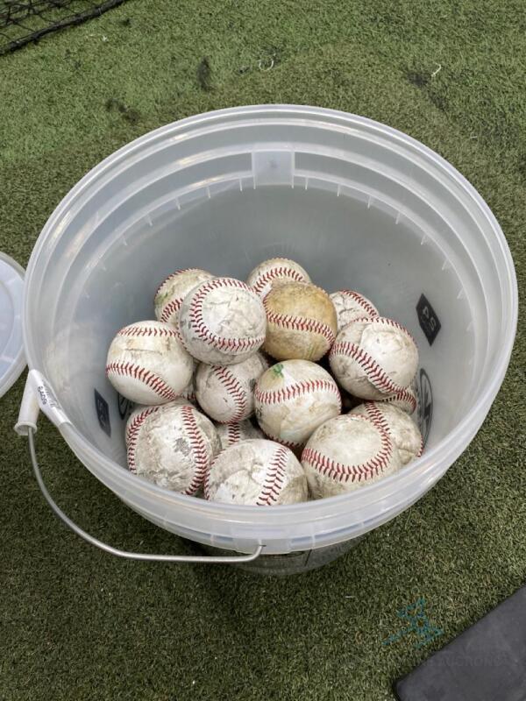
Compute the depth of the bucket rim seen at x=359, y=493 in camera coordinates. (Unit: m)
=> Approx. 0.471 m.
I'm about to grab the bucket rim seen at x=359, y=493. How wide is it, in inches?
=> Approx. 11.5 in.
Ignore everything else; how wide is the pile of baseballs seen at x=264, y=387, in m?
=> Approx. 0.230 m.
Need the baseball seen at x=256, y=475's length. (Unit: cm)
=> Approx. 6.7 cm.
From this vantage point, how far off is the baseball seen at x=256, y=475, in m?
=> Approx. 0.552 m.
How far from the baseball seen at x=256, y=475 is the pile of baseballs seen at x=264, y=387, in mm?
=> Approx. 84 mm.
